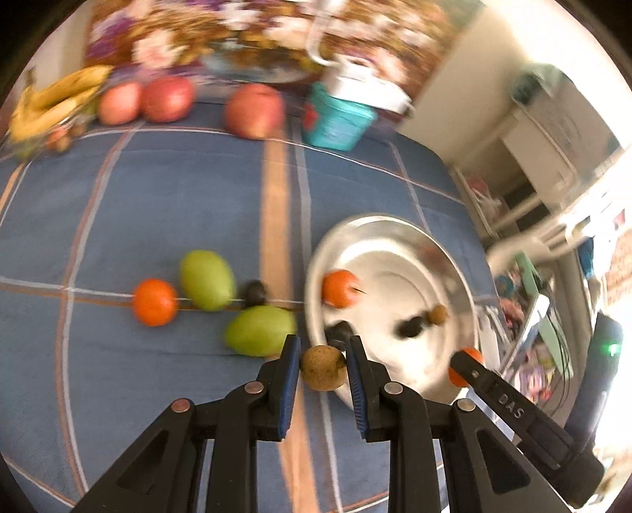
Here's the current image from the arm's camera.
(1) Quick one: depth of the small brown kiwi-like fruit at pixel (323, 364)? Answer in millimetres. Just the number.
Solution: 111
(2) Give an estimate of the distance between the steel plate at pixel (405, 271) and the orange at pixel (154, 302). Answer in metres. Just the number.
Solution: 0.272
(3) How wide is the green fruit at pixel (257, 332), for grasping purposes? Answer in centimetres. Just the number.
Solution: 3.9
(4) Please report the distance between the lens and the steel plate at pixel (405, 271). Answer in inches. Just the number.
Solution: 11.5
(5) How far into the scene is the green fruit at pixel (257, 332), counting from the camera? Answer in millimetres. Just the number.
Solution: 168
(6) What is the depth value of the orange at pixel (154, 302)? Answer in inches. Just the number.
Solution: 5.7
